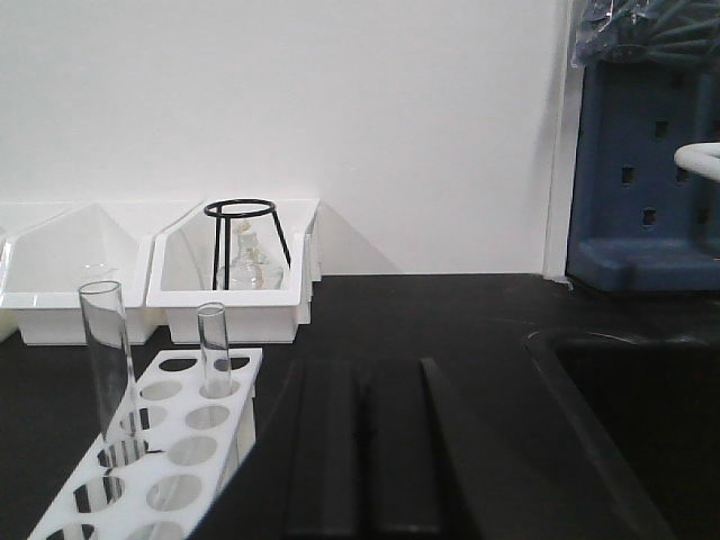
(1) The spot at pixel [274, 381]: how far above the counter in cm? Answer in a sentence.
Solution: Its height is 0.0 centimeters.
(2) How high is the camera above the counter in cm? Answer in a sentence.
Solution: It's 27.4 centimeters up.
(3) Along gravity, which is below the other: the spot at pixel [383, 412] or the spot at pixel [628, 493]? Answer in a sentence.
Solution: The spot at pixel [628, 493] is lower.
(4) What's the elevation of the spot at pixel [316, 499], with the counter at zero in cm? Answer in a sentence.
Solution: It's 22.3 centimeters up.
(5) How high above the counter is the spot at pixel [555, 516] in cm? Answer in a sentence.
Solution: Its height is 22.4 centimeters.
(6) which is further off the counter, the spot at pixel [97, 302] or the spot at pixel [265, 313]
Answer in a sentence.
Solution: The spot at pixel [97, 302] is higher.
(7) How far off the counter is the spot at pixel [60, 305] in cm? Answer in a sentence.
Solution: Its height is 5.5 centimeters.
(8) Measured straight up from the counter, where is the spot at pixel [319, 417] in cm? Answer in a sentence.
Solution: It's 22.1 centimeters up.
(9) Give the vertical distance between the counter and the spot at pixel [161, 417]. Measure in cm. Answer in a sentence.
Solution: Its height is 9.9 centimeters.
